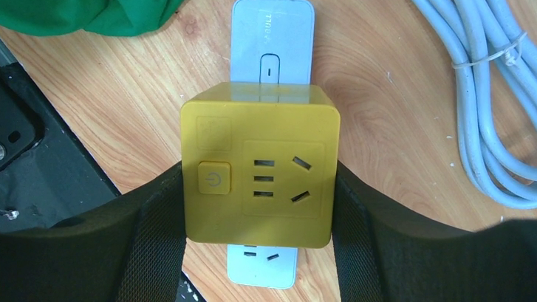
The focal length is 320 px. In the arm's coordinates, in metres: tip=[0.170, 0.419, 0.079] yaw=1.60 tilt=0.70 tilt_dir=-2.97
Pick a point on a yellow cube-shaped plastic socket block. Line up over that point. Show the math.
Yellow cube-shaped plastic socket block: pixel (260, 128)
Where the gripper would land: (261, 164)
Offset right in the image ≈ 0.005 m
Offset up in the image ≈ 0.023 m
Image right, in the arm's axes = (cos(yaw), sin(yaw)) = (cos(1.60), sin(1.60)) = (-0.029, 1.000)
Image up, in the arm's axes = (-sin(yaw), cos(yaw)) = (-1.000, -0.029)
Move = offset right · image right + offset up · image up = 0.005 · (-0.029, 1.000) + 0.023 · (-1.000, -0.029) = (-0.023, 0.004) m
New position = tip + move = (0.170, 0.419) + (-0.023, 0.004) = (0.147, 0.423) m
Length of the move = √((-0.023)² + 0.004²) = 0.023 m
Already lined up (within 0.02 m)? 0.023 ≥ 0.02, so no
